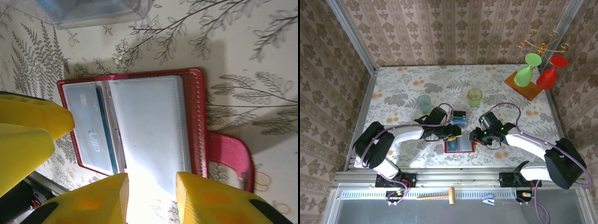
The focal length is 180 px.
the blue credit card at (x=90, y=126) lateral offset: Left: 2.3 in.
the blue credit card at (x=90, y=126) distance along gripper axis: 3.4 in.
